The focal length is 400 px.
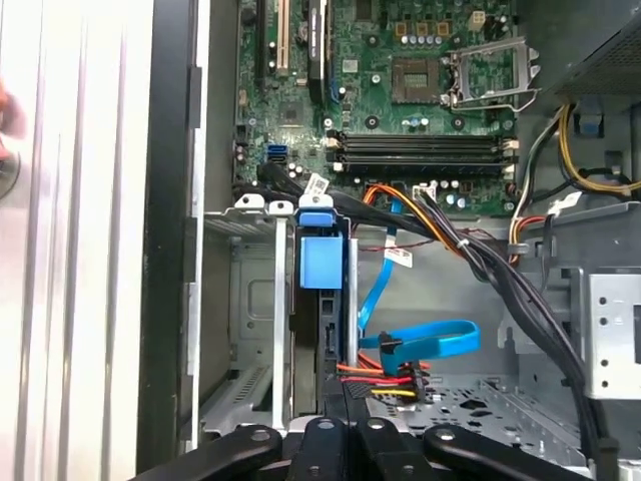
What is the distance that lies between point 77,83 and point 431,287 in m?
0.385

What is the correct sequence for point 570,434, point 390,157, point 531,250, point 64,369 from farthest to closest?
1. point 64,369
2. point 390,157
3. point 531,250
4. point 570,434

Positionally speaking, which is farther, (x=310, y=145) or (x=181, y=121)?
(x=310, y=145)

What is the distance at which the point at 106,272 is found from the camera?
0.367 metres

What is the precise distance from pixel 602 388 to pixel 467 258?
116mm

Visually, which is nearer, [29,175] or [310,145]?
[310,145]

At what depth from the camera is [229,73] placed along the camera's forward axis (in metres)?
0.330

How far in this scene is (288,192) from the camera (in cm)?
28.7

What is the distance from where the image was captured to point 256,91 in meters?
0.352

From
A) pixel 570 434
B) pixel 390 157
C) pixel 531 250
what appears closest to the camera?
pixel 570 434

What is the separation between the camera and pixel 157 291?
18.7 centimetres

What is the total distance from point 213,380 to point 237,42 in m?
0.289

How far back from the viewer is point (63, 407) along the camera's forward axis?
0.361 m

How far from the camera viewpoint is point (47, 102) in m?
0.376

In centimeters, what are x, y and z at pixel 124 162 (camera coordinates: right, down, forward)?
(-18.2, -7.7, 37.2)

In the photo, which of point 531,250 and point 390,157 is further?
point 390,157

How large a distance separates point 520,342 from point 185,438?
23.8cm

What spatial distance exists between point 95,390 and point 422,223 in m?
0.325

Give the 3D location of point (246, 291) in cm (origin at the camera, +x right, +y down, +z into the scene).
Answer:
(-6.4, 4.1, 35.6)

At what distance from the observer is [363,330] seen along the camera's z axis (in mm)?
273

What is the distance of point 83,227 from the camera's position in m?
0.370

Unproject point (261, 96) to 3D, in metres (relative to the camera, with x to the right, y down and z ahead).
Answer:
(-0.050, -0.132, 0.352)

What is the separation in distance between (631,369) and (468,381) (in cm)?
16.9
